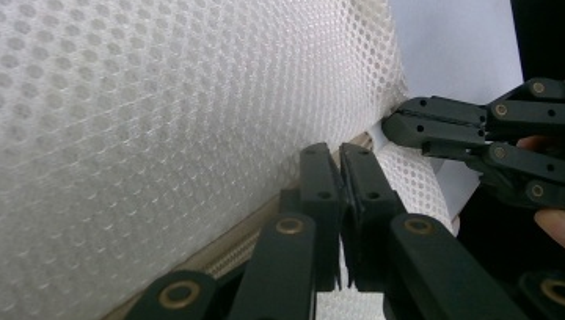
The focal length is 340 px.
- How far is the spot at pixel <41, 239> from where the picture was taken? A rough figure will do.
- 8 centimetres
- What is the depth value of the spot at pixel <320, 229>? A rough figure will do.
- 8 centimetres
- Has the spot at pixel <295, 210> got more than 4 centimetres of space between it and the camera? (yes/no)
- yes
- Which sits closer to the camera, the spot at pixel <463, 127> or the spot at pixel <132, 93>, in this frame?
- the spot at pixel <132, 93>
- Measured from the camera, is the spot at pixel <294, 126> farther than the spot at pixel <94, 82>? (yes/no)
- yes
